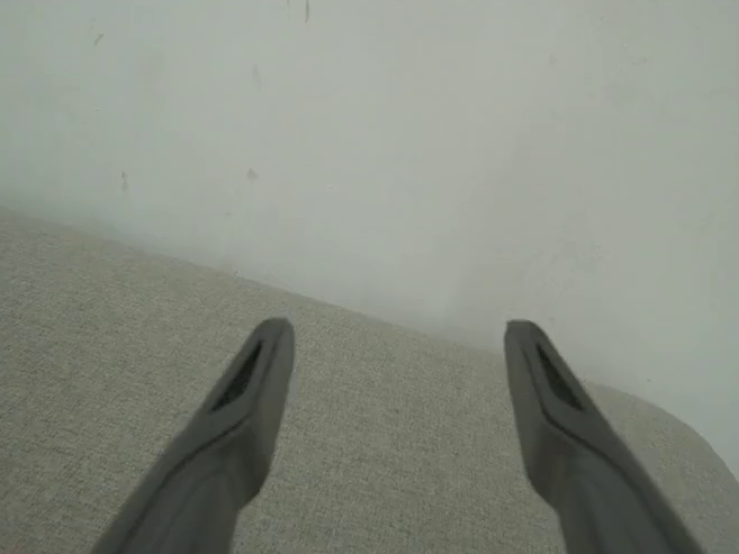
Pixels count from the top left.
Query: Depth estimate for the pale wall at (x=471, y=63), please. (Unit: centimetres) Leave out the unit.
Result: 44.9
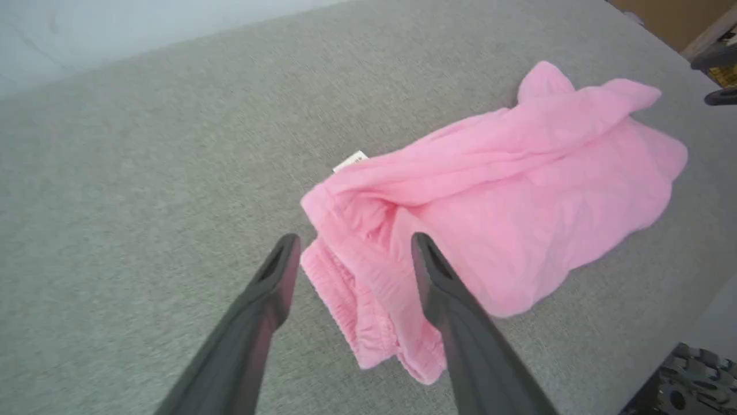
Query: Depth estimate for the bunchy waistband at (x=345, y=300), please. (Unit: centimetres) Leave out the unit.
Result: 16.1
